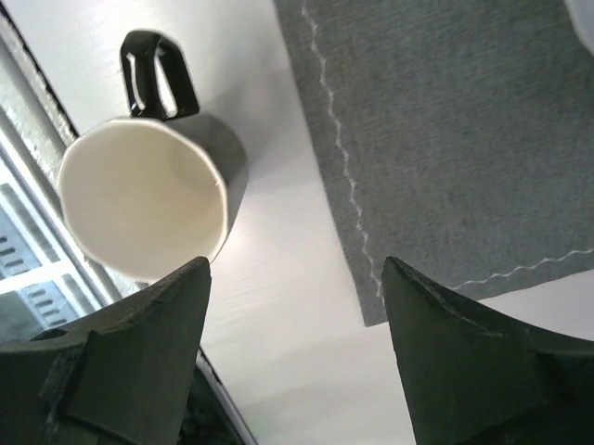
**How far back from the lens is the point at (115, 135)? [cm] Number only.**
16.6

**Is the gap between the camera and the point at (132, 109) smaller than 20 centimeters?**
Yes.

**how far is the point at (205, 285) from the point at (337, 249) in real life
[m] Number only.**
0.179

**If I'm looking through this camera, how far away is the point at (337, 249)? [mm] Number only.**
305

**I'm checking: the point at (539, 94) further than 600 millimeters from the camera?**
No.

